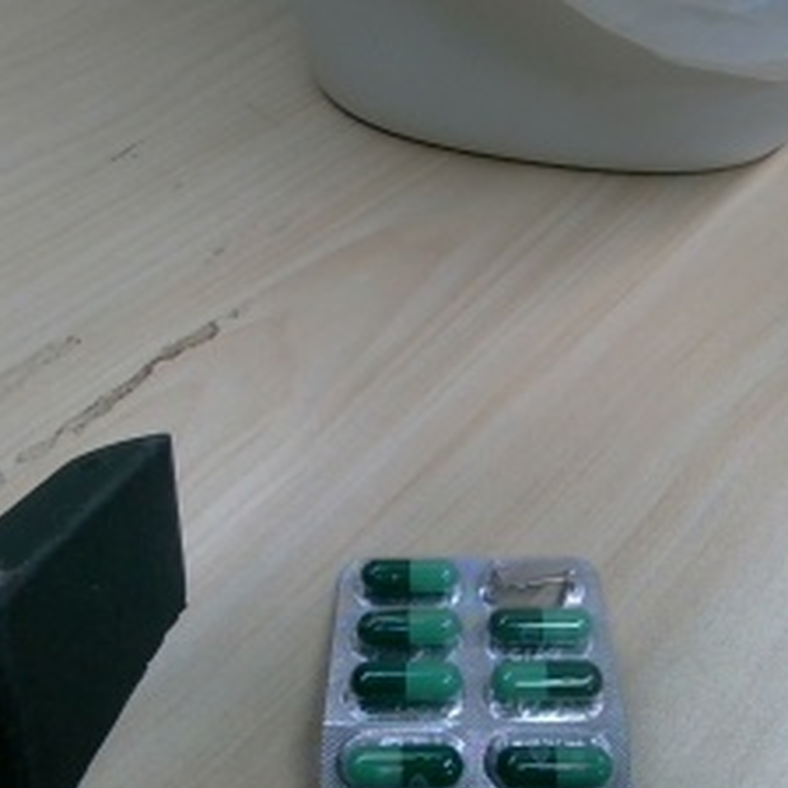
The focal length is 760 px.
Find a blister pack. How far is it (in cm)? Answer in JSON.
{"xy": [474, 726], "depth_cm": 14.5}
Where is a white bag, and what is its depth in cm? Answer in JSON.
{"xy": [761, 40], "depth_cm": 18.1}
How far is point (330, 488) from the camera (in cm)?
18.3
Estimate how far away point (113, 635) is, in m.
0.082
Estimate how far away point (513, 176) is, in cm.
24.3
